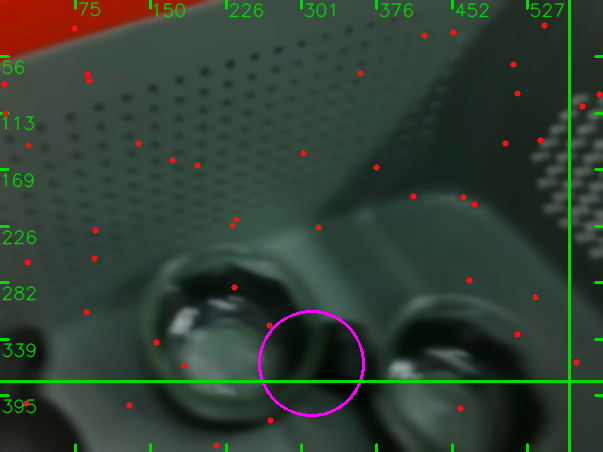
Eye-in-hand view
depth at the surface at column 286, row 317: 34.9 cm
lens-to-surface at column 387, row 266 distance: 39.4 cm
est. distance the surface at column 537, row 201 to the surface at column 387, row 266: 8.2 cm
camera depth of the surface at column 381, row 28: 29.0 cm
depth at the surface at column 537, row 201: 38.5 cm
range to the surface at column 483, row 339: 34.9 cm
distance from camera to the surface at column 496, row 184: 39.4 cm
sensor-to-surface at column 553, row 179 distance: 37.1 cm
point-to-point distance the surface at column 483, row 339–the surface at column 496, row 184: 8.9 cm
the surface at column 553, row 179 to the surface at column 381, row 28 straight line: 13.3 cm
